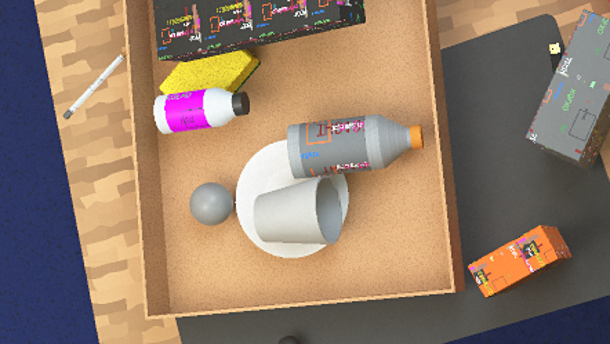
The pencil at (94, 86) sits 1.7 meters from the camera.
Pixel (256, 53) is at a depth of 1.6 meters.
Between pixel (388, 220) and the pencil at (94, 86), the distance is 0.5 meters.
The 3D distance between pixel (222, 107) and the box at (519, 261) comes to 0.4 meters.
